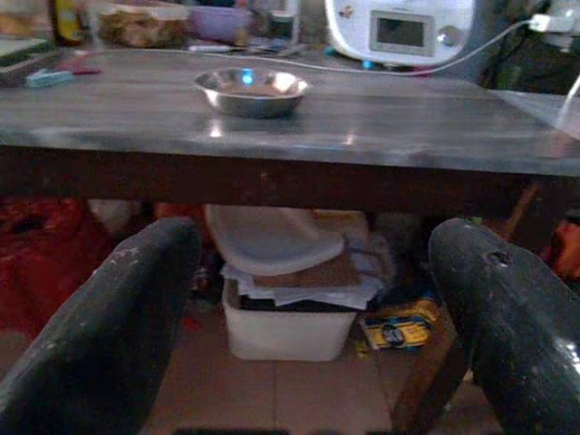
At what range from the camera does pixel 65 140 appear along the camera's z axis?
330mm

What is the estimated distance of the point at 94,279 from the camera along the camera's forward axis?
66mm

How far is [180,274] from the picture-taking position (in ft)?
0.281

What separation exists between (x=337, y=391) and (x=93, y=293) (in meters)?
0.910

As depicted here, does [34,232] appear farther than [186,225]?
Yes

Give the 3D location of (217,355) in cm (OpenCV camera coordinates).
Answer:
(-19.0, 34.7, 90.9)

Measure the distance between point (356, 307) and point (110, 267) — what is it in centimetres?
77.8

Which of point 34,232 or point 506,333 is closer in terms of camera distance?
point 506,333

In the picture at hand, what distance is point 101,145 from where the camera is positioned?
0.334 m

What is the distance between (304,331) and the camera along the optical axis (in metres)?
0.833

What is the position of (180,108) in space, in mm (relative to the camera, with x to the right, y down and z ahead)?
(-123, -117, 402)

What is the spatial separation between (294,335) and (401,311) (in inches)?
10.05

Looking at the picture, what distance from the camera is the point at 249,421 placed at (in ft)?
2.609

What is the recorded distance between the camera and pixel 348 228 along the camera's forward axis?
0.923m

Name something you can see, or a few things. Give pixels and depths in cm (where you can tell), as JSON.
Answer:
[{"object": "white storage box", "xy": [285, 326], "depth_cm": 81.8}, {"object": "steel bowl", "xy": [251, 91]}]

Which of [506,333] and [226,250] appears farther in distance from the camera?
[226,250]

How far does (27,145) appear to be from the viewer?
330 millimetres
